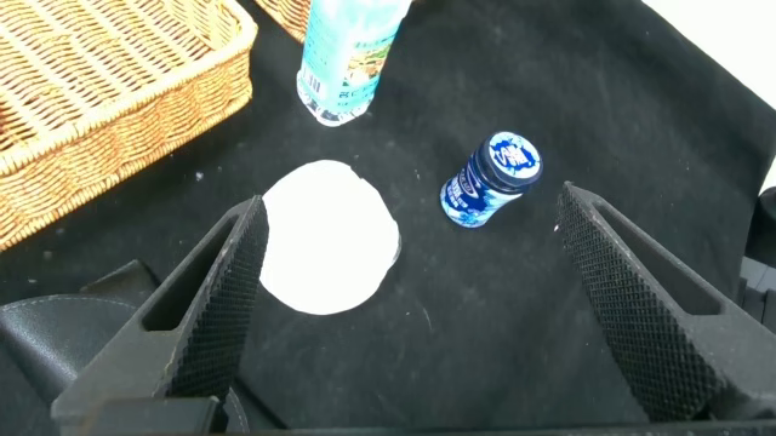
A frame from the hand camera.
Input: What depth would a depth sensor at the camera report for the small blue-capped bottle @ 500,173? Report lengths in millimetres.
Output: The depth is 275 mm.
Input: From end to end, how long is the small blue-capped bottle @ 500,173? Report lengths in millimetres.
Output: Estimated 88 mm.
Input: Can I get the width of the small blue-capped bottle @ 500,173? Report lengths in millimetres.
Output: 42 mm
